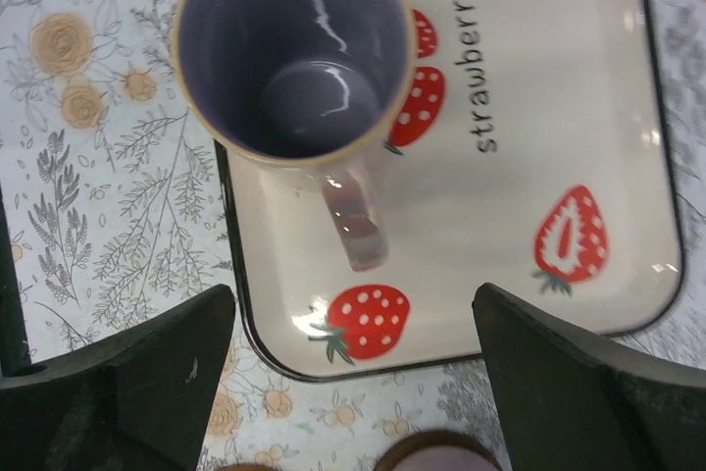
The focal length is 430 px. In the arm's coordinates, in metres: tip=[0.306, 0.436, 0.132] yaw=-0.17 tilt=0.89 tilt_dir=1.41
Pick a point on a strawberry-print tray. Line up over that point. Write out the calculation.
Strawberry-print tray: pixel (521, 174)
Where the gripper would land: (356, 271)
Gap right in the picture: about 0.102 m
Gap up in the picture: about 0.060 m
Picture right, in the arm's axes = (cos(yaw), sin(yaw)) = (cos(-0.17), sin(-0.17)) = (0.986, -0.169)
Picture up, in the arm's axes = (-sin(yaw), cos(yaw)) = (0.169, 0.986)
Move = gap right * picture right + gap up * picture up = 0.102 * (0.986, -0.169) + 0.060 * (0.169, 0.986) = (0.111, 0.042) m
Goal = tip + move = (0.306, 0.436) + (0.111, 0.042) = (0.417, 0.478) m
Distance to move = sqrt(0.111^2 + 0.042^2) = 0.119 m
Already lined up (within 0.02 m)? 0.119 >= 0.02, so no
